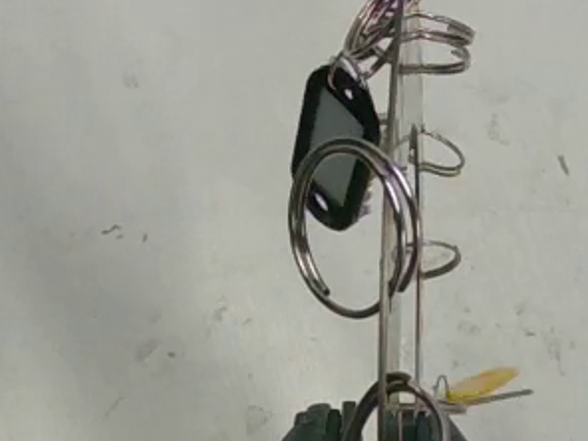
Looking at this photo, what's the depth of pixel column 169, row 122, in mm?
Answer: 454
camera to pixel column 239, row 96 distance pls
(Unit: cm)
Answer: 46.4
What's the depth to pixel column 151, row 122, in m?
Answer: 0.453
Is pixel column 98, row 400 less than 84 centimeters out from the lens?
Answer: yep
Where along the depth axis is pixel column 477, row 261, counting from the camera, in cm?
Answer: 43.5
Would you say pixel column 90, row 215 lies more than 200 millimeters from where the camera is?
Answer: yep
